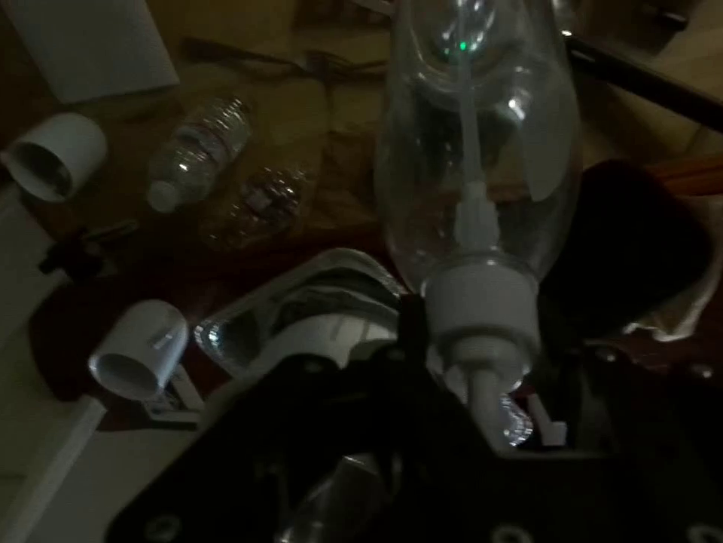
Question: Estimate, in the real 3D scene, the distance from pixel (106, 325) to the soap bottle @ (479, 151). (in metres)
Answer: My estimate is 0.688m.

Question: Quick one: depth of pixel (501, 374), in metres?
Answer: Pixel (501, 374) sits about 0.139m away.

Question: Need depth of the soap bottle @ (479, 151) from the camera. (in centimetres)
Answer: About 16.4cm.

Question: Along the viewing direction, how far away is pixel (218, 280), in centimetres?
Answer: It's roughly 66.0cm from the lens.

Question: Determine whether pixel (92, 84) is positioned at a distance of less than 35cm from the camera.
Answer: No

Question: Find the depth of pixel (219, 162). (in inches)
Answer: Close to 23.1in.

